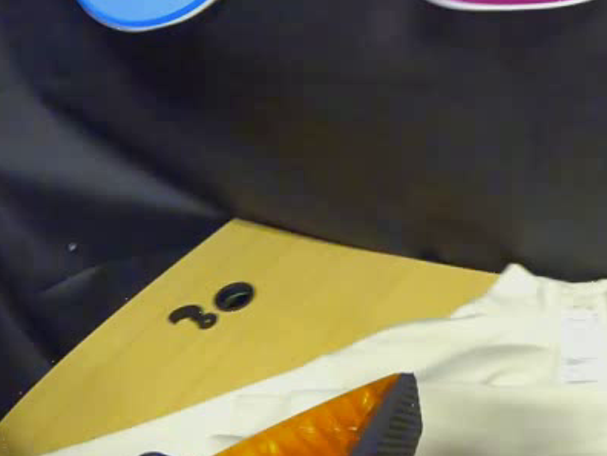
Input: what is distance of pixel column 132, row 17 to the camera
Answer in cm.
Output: 41 cm or so.
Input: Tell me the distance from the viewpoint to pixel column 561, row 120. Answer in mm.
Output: It's 285 mm away.
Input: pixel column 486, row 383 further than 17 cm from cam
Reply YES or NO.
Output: YES
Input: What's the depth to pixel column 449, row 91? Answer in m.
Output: Looks like 0.32 m.
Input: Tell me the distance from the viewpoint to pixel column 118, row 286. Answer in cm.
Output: Depth: 73 cm.
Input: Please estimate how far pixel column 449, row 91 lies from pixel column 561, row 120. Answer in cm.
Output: Roughly 8 cm.
